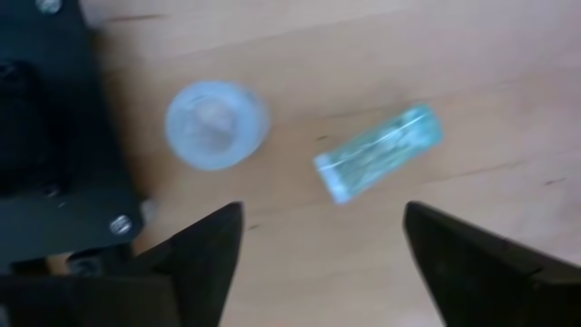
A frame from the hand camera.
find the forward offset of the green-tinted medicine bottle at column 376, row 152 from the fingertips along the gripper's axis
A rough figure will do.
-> 2 inches
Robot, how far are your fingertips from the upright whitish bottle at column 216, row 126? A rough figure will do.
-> 2 inches
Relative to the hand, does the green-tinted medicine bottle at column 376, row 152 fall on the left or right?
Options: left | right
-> right
